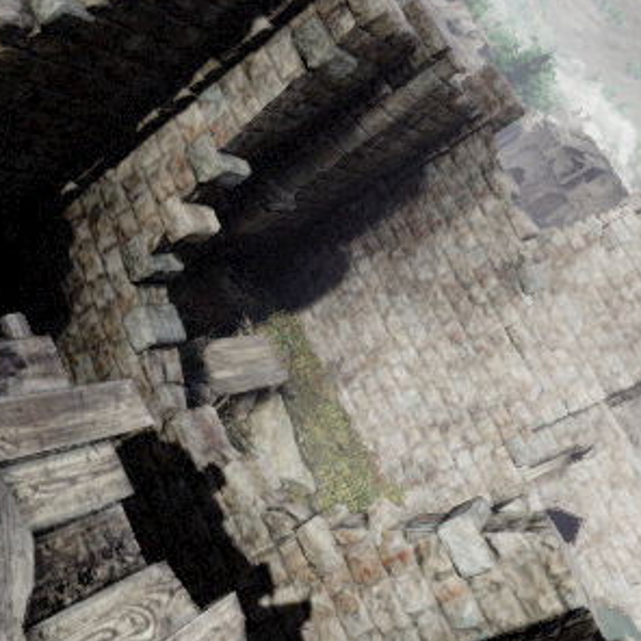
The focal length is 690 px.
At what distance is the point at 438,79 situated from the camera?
43.7 feet

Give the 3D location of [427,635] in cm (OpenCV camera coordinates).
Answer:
(134, 386, 925)

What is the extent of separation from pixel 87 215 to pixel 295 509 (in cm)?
589

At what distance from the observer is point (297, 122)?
533 inches

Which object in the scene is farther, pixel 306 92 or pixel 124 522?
pixel 306 92

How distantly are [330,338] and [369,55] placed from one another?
941 cm

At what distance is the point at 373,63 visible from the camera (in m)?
12.7

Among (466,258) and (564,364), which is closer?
(466,258)

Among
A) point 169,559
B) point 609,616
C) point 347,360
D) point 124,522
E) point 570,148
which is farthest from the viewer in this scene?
point 570,148

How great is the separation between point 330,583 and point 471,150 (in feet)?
39.1

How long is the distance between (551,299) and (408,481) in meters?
7.49

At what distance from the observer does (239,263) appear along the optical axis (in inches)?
765

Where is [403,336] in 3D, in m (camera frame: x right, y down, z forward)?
(2.26, 0.33, 18.93)

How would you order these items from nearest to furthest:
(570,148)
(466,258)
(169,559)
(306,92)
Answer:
(306,92) < (169,559) < (466,258) < (570,148)

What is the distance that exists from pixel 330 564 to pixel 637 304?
48.3 feet

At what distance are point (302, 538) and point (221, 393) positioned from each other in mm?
5592

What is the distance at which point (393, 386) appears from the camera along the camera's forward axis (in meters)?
19.2

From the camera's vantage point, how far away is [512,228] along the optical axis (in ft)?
57.2

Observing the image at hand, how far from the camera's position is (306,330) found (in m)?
20.4

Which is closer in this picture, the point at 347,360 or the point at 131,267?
the point at 131,267

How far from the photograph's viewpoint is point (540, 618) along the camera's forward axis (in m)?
8.58

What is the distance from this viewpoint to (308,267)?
20232 millimetres

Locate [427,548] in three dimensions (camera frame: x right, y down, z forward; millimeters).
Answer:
(1349, 2801, 9160)
